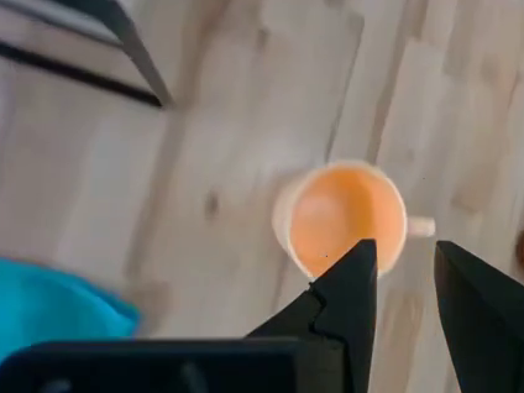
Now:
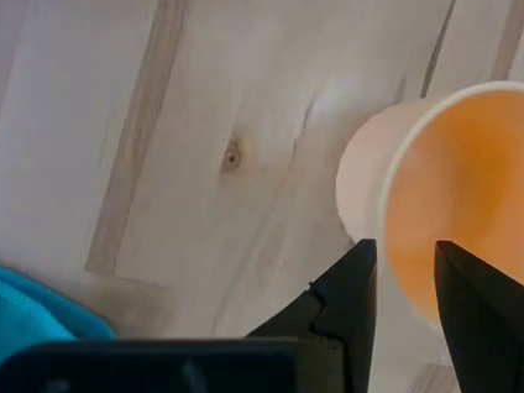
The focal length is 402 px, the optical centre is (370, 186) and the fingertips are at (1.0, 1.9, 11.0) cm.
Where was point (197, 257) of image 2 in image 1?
[189, 265]
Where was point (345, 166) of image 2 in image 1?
[277, 208]
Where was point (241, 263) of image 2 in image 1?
[218, 268]
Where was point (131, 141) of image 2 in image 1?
[151, 202]
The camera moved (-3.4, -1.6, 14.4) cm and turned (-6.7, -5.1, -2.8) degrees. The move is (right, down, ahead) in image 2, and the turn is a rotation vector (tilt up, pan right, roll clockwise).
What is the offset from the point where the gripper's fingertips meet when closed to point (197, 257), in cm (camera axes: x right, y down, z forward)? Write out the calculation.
Match in image 1: (189, 265)
Lens distortion: small
With the camera's turn undone = (189, 265) rotated by (6.7, 5.1, 2.8) degrees = (230, 208)
Disparity in y = 208 − 257 = -49 px
Pixels from centre = 208 − 186 = 22 px
Depth = (focal length × move down − pixels from centre × move ahead) ÷ disparity = (402 × (-1.6) − 22 × 14.4) ÷ (-49) = (-643.2 − 316.8) ÷ (-49) = -960 ÷ (-49) = 19.6 cm
Right of the camera = (x − centre x) × depth ÷ focal length = (197 − 370) × 19.6 ÷ 402 = -8.4 cm
Down from the camera = (y − centre y) × depth ÷ focal length = (257 − 186) × 19.6 ÷ 402 = 3.5 cm
Offset = (right, down, depth) − fingertips = (-8.4, 3.5, 19.6) − (1.0, 1.9, 11.0) = (-9.4, 1.6, 8.6) cm
Between the fingers? no
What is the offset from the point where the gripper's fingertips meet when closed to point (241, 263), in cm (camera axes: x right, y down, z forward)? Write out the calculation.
Match in image 1: (218, 268)
Lens distortion: small
With the camera's turn undone = (218, 268) rotated by (6.7, 5.1, 2.8) degrees = (257, 212)
Disparity in y = 212 − 263 = -51 px
Pixels from centre = 212 − 186 = 26 px
Depth = (focal length × move down − pixels from centre × move ahead) ÷ disparity = (402 × (-1.6) − 26 × 14.4) ÷ (-51) = (-643.2 − 374.4) ÷ (-51) = -1017.6 ÷ (-51) = 20.0 cm
Right of the camera = (x − centre x) × depth ÷ focal length = (241 − 370) × 20.0 ÷ 402 = -6.4 cm
Down from the camera = (y − centre y) × depth ÷ focal length = (263 − 186) × 20.0 ÷ 402 = 3.8 cm
Offset = (right, down, depth) − fingertips = (-6.4, 3.8, 20.0) − (1.0, 1.9, 11.0) = (-7.4, 1.9, 9.0) cm
Between the fingers? no
